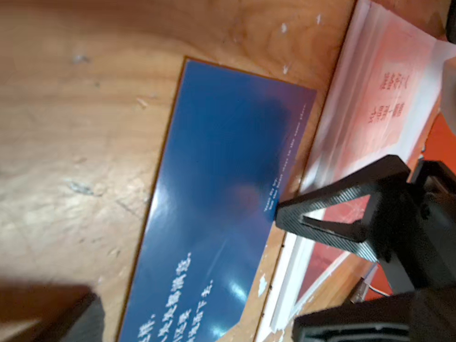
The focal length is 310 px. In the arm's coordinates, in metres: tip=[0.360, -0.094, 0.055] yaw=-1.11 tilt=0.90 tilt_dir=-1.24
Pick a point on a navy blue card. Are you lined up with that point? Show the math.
Navy blue card: at (239, 114)
Spot straight below the gripper: (175, 241)
Offset right in the picture ≈ 0.036 m
Offset up in the picture ≈ 0.036 m
Picture right, in the arm's axes = (cos(yaw), sin(yaw)) = (cos(-1.11), sin(-1.11)) = (0.445, -0.896)
Picture up, in the arm's axes = (-sin(yaw), cos(yaw)) = (0.896, 0.445)
Move = offset right × picture right + offset up × picture up = 0.036 × (0.445, -0.896) + 0.036 × (0.896, 0.445) = (0.048, -0.016) m
Goal = tip + move = (0.360, -0.094) + (0.048, -0.016) = (0.408, -0.110) m
Distance to move = √(0.048² + (-0.016)²) = 0.051 m
Lined up (within 0.02 m)? 0.051 ≥ 0.02, so no
